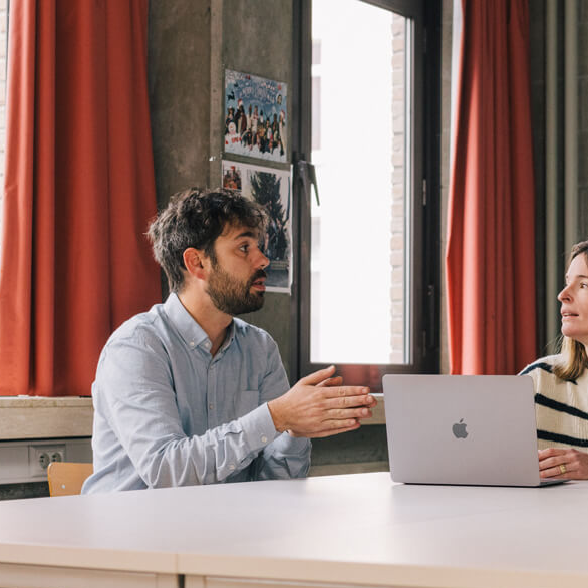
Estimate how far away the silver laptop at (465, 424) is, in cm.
227.5
